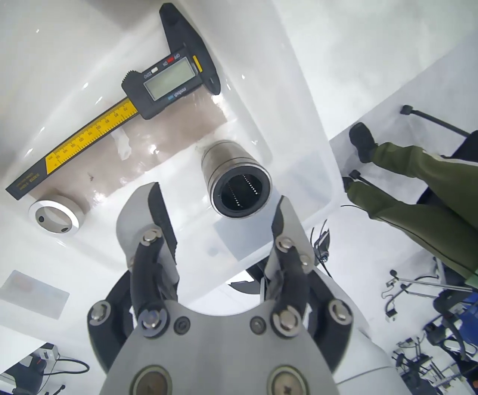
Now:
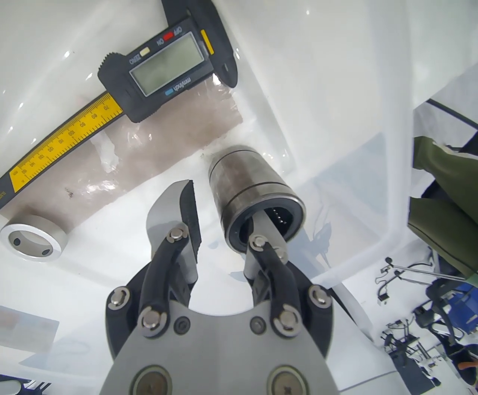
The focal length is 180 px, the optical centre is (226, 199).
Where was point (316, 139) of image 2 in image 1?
[287, 135]
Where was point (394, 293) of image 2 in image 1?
[402, 308]
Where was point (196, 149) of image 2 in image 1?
[192, 142]
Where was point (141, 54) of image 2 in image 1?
[152, 71]
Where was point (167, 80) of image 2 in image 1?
[170, 89]
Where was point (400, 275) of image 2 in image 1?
[407, 289]
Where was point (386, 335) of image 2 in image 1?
[397, 355]
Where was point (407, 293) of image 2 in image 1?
[416, 308]
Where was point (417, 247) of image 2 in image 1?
[422, 259]
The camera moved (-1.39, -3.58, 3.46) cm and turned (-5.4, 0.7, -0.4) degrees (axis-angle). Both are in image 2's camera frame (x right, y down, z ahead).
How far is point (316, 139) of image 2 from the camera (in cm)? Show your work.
Same point in image 1: (287, 135)
Lens distortion: small
Without the rotation = (287, 135) rotated by (5.4, -0.7, 0.4) degrees = (287, 116)
Disparity in x = 287 - 316 = -29 px
Pixels from centre = 287 - 226 = 61 px
Depth = (focal length · move right - pixels from centre · move ahead) / disparity = (180 · (-1.39) - 61 · 3.46) / (-29) = (-250.2 - 211.06) / (-29) = -461.26 / (-29) = 15.9 cm
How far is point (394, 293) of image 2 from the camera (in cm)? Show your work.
Same point in image 1: (402, 308)
Lens distortion: too large to triangulate
Depth ≈ 244.1 cm
